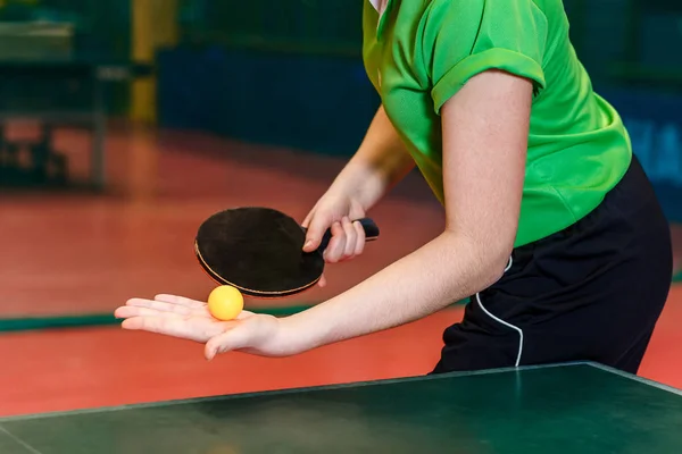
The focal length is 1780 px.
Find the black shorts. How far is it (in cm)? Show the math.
Pixel: (574, 291)
Edges: (433, 372), (667, 229)
Span in the image = √((667 - 433)² + (372 - 229)²) = 274 px
Physical span ≈ 31.7 cm
Distance = focal length × physical span / span in the image = 1780 × 31.7 / 274 = 205.9 cm
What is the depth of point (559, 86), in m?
1.949
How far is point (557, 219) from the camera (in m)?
2.011
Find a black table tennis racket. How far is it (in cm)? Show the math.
Pixel: (263, 252)
Edges: (194, 247), (374, 238)
Span in the image = √((374 - 194)² + (247 - 238)²) = 180 px
Physical span ≈ 21.2 cm
Distance = focal length × physical span / span in the image = 1780 × 21.2 / 180 = 209.6 cm
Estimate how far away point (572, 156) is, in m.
1.999
